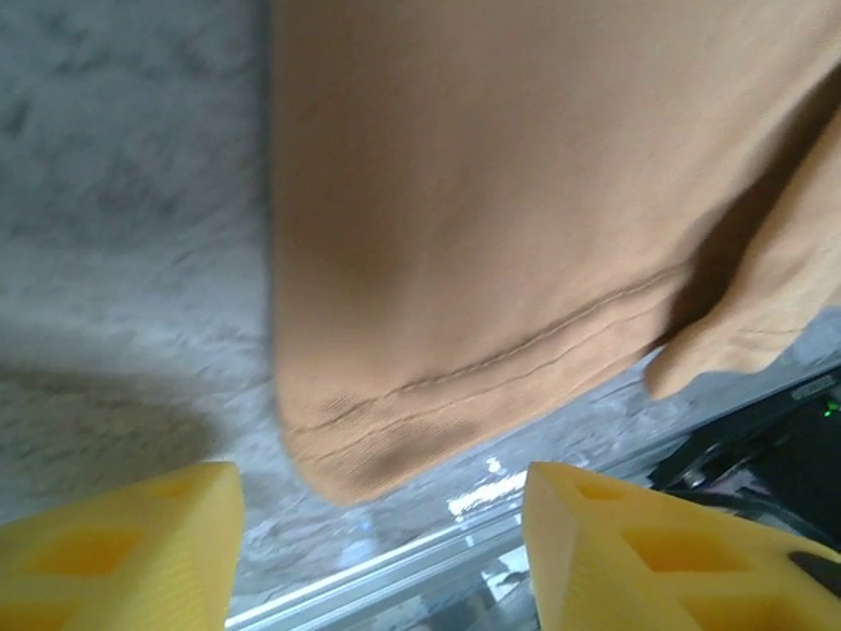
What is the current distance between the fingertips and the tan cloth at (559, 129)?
61 mm
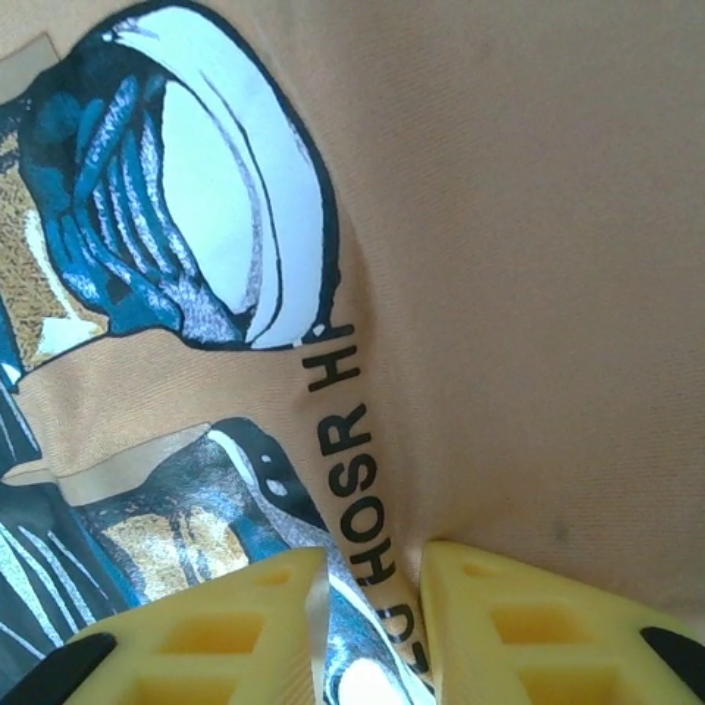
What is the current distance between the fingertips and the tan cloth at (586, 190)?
65 mm
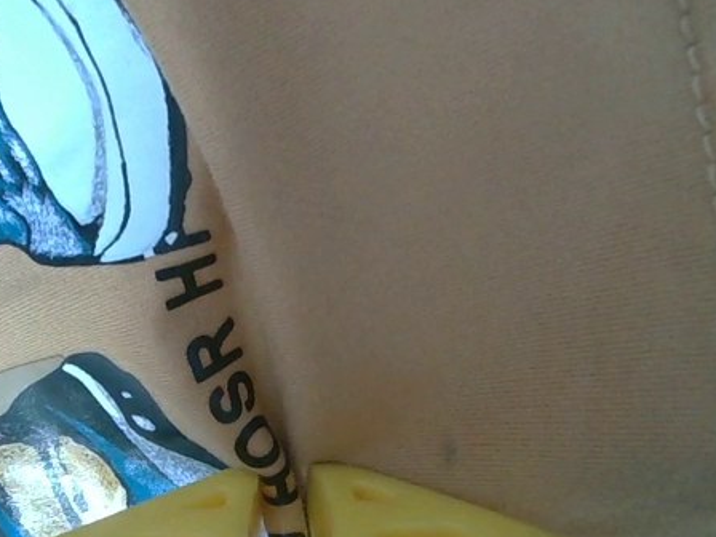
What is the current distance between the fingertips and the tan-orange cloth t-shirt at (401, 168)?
53 mm
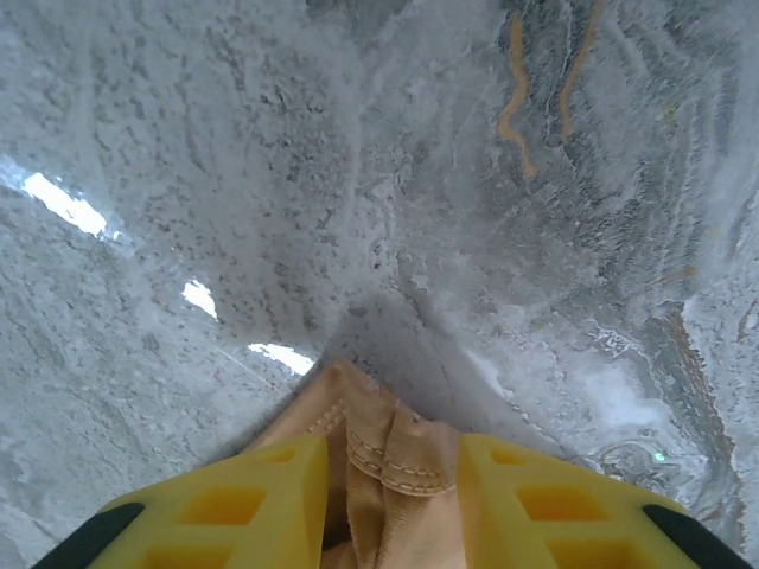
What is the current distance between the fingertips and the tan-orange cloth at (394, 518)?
14 mm
